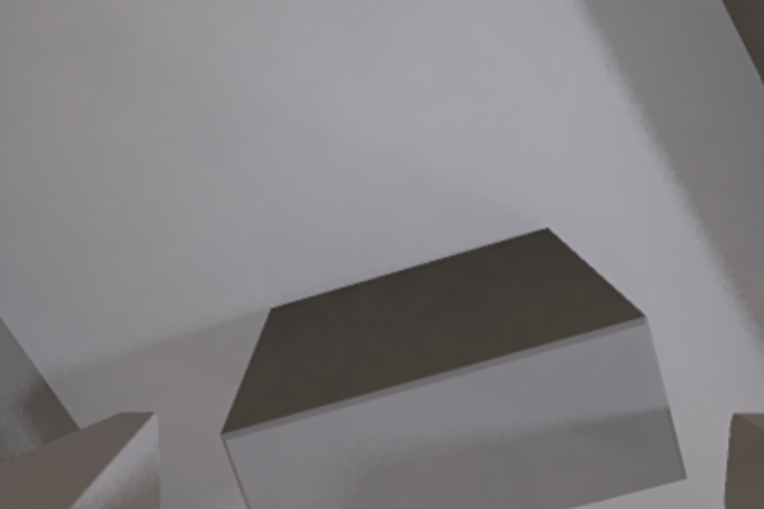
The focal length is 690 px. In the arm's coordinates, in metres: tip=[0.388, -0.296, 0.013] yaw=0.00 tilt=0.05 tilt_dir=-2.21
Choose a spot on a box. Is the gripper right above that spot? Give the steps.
Box: at (446, 407)
Where the gripper would land: (439, 435)
Gap right in the picture ≈ 0.001 m
Gap up in the picture ≈ 0.005 m
Picture right, in the arm's axes = (cos(yaw), sin(yaw)) = (cos(0.00), sin(0.00)) = (1.000, 0.000)
Picture up, in the arm's axes = (-sin(yaw), cos(yaw)) = (0.000, 1.000)
Move = gap right × picture right + gap up × picture up = 0.001 × (1.000, 0.000) + 0.005 × (0.000, 1.000) = (0.001, 0.005) m
Goal = tip + move = (0.388, -0.296) + (0.001, 0.005) = (0.389, -0.291) m
Length of the move = √(0.001² + 0.005²) = 0.005 m
Lined up (within 0.02 m)? 0.005 < 0.02, so yes
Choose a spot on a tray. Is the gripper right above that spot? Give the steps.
Tray: at (332, 96)
Where the gripper would land: (439, 435)
Gap right in the picture ≈ -0.020 m
Gap up in the picture ≈ 0.049 m
Picture right, in the arm's axes = (cos(yaw), sin(yaw)) = (cos(0.00), sin(0.00)) = (1.000, 0.000)
Picture up, in the arm's axes = (-sin(yaw), cos(yaw)) = (0.000, 1.000)
Move = gap right × picture right + gap up × picture up = -0.020 × (1.000, 0.000) + 0.049 × (0.000, 1.000) = (-0.020, 0.049) m
Goal = tip + move = (0.388, -0.296) + (-0.020, 0.049) = (0.368, -0.247) m
Length of the move = √((-0.020)² + 0.049²) = 0.053 m
Lined up (within 0.02 m)? 0.053 ≥ 0.02, so no
